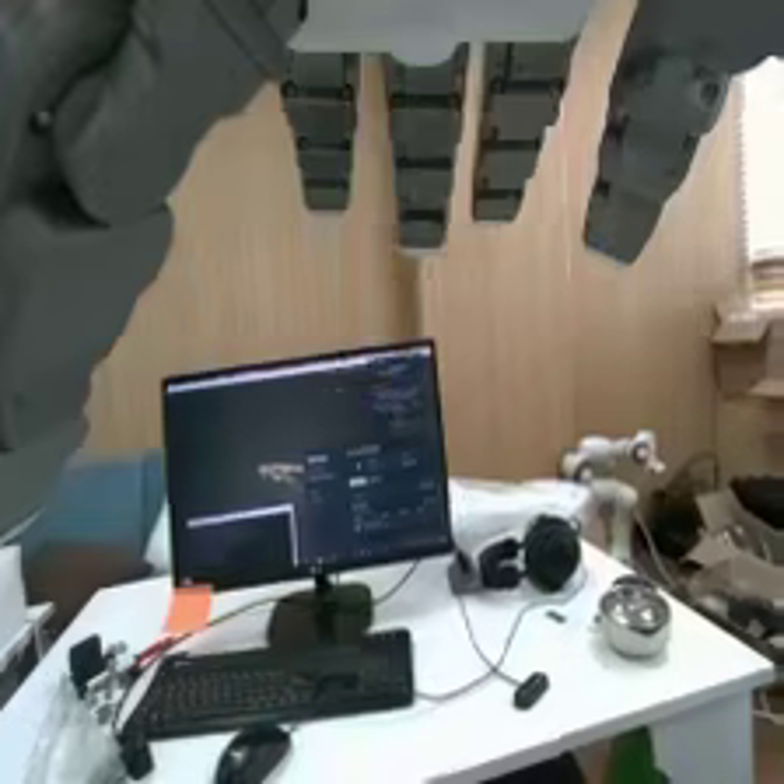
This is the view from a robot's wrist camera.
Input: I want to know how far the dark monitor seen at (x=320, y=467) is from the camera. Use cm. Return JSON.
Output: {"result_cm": 94.2}
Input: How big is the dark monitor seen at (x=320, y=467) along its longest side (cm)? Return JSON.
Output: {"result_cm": 52.9}
